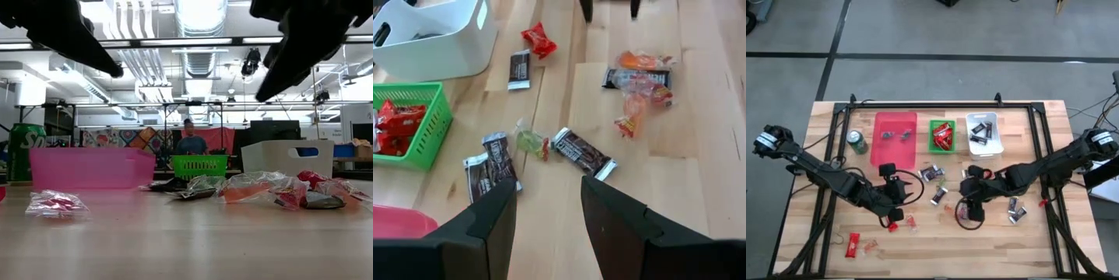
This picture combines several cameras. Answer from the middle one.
how far ahead along the gripper direction is the basket seen at (x=392, y=124)
Give it in cm. Leave out the unit. Answer: 19.6
What is the depth gap between the gripper fingertips and the candy seen at (x=582, y=152), along the approach direction only? Give it in cm. Leave out the unit. Answer: 15.5
Which way to the candy seen at (x=582, y=152) from the tool tip, left or right? Answer: right
